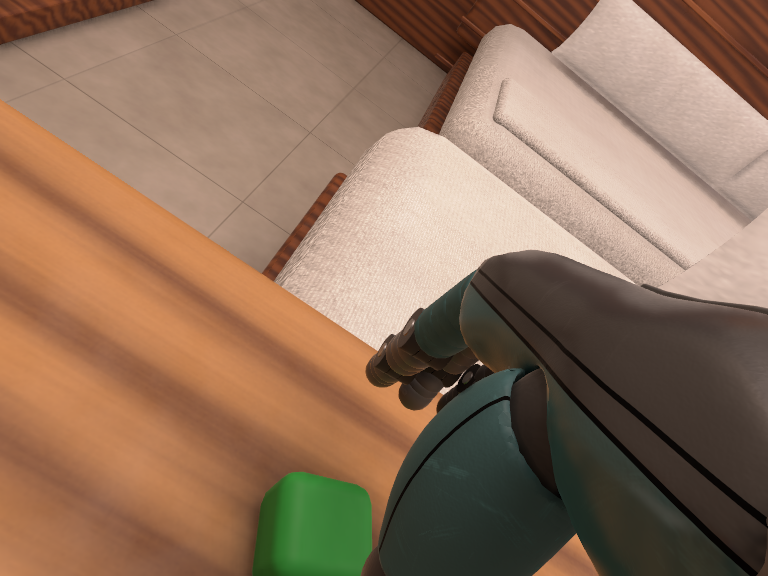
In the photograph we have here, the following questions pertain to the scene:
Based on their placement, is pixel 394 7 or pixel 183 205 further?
pixel 394 7

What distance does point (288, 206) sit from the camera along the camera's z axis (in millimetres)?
1622

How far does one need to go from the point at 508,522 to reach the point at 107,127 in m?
1.583

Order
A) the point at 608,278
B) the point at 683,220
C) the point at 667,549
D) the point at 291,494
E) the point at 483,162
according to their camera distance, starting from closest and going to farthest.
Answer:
the point at 667,549 → the point at 608,278 → the point at 291,494 → the point at 483,162 → the point at 683,220

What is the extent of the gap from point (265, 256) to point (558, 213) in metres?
0.854

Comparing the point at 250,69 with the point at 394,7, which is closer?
the point at 250,69

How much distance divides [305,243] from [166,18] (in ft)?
4.839

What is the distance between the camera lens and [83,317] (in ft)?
0.735

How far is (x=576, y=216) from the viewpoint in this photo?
5.220ft

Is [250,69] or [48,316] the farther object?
[250,69]

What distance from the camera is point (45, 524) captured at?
17.5 cm

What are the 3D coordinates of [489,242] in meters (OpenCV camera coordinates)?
(0.195, -0.084, 0.998)

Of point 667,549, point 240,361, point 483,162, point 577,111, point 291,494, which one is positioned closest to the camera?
point 667,549

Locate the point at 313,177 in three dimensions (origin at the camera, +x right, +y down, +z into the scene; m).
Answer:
(-0.233, -0.365, 1.788)

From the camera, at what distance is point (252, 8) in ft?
7.566

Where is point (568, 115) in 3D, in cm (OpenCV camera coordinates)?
(68.6, -64.1, 201.0)

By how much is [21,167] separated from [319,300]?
45.2cm

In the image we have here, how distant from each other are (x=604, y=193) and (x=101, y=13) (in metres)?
1.631

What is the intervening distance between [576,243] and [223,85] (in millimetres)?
1287

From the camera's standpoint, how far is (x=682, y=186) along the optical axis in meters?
2.366

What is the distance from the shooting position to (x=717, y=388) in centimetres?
6.0

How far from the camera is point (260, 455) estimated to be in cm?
23.0

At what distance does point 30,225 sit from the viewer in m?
0.236
